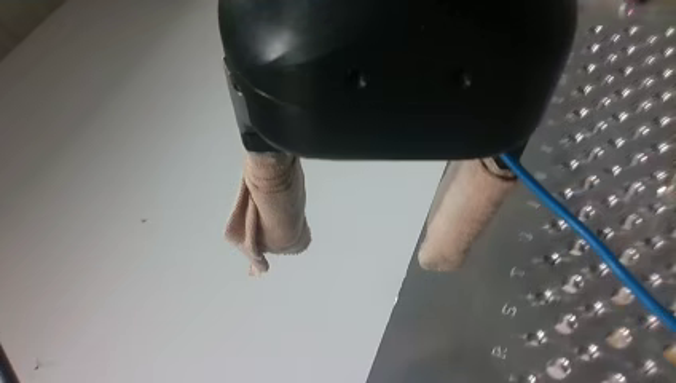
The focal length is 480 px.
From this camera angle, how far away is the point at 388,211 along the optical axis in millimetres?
901

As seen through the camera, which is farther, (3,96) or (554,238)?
(3,96)

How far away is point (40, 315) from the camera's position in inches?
44.67

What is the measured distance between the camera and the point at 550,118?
0.911 feet

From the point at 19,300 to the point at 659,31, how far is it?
1.360m

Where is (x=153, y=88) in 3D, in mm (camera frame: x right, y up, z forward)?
(-634, 395, 1626)

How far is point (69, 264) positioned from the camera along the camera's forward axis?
1.210 metres

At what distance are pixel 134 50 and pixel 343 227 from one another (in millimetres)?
1334

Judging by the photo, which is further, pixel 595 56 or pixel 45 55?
pixel 45 55

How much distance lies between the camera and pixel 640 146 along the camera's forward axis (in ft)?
0.831

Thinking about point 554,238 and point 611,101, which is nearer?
point 554,238

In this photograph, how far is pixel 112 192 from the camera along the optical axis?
134.1 centimetres

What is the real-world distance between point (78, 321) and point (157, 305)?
0.195 meters

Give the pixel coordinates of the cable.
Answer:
(595, 243)

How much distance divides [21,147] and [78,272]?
66.4 cm

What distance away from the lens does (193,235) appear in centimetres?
116.4

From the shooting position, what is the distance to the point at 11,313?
1.161 meters

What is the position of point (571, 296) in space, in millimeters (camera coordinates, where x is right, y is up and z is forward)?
(99, -39, 212)
